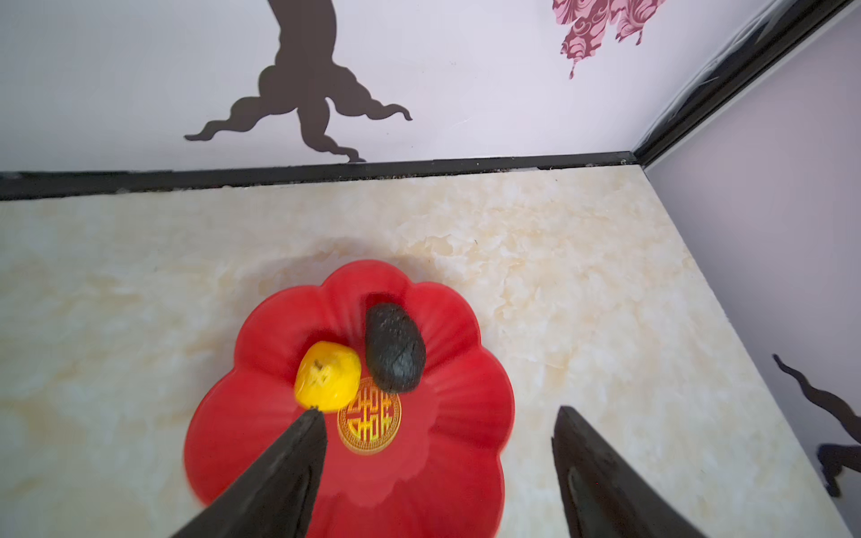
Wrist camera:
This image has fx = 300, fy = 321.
In the image, should the dark wrinkled fruit at pixel [396, 355] move up or down to reach the fruit bowl at pixel [410, 479]?
=> down
Is the dark wrinkled fruit at pixel [396, 355] more than 2.8 cm in width?
=> Yes.
